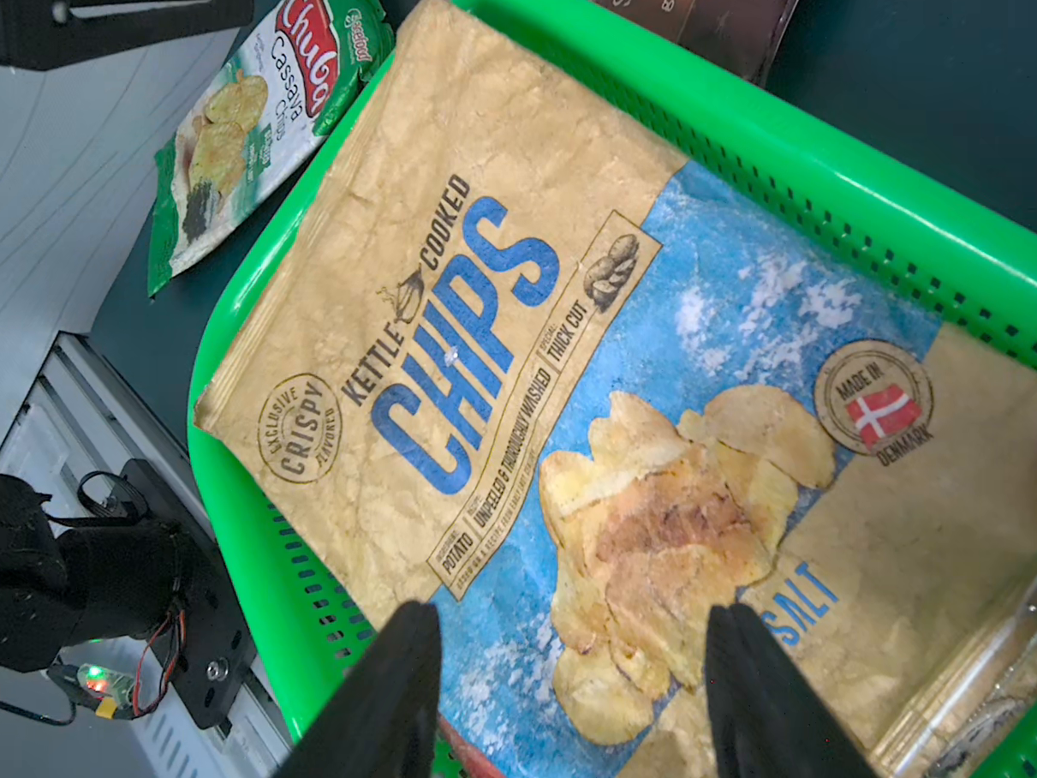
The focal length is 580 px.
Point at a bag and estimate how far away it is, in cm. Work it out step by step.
Pixel: (579, 409)
Edges: (268, 287), (1001, 734)
Size in pixels = sqrt((1001 - 268)^2 + (734 - 287)^2) = 859 px
Actual size ≈ 31.0 cm
Distance = focal length * actual size / size in pixels = 580 * 31.0 / 859 = 20.9 cm
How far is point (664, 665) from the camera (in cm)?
19.3
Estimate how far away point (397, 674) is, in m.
0.07
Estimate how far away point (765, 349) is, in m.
0.18
